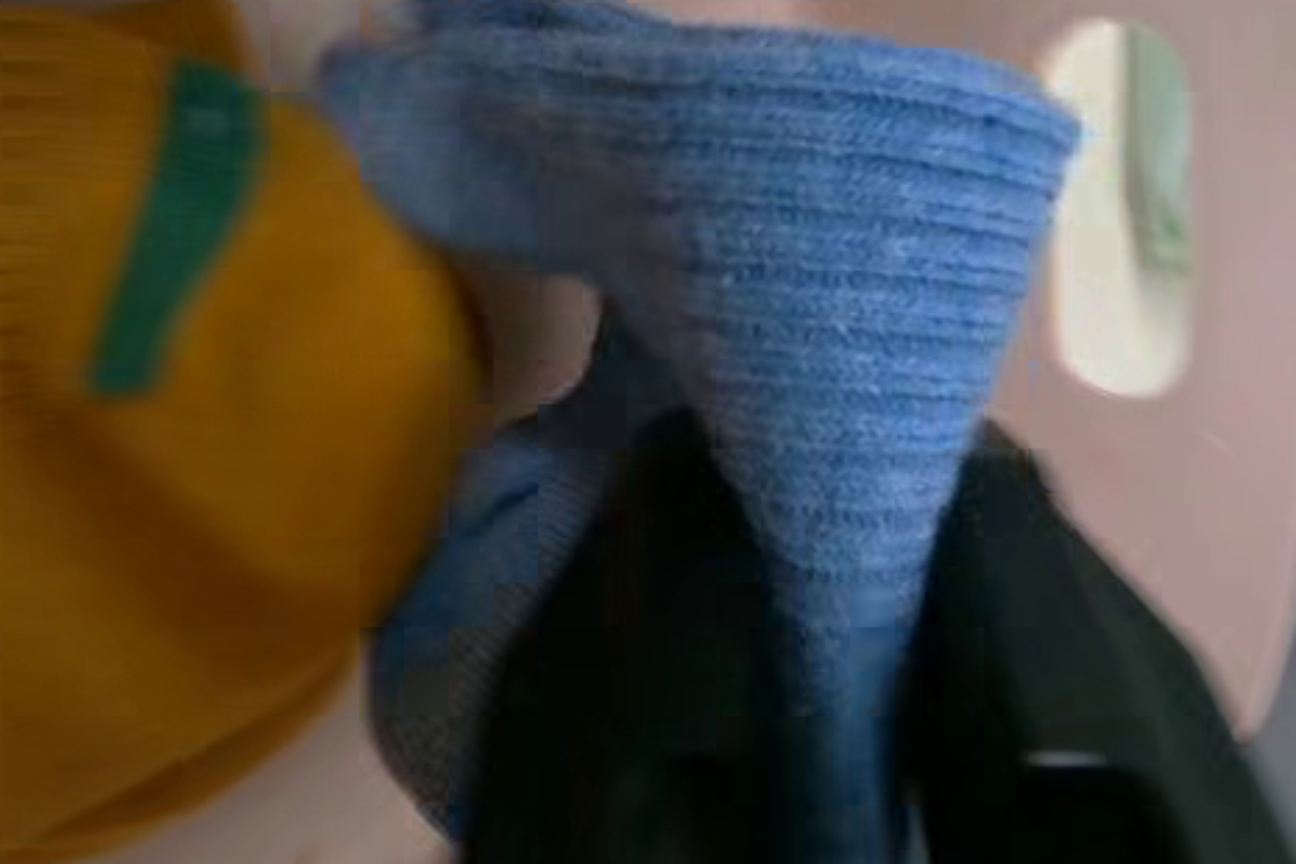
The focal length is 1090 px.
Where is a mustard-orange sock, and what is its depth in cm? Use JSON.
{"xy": [79, 483], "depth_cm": 10.5}
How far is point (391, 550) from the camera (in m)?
0.126
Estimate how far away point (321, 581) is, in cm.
12.2
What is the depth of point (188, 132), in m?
0.106
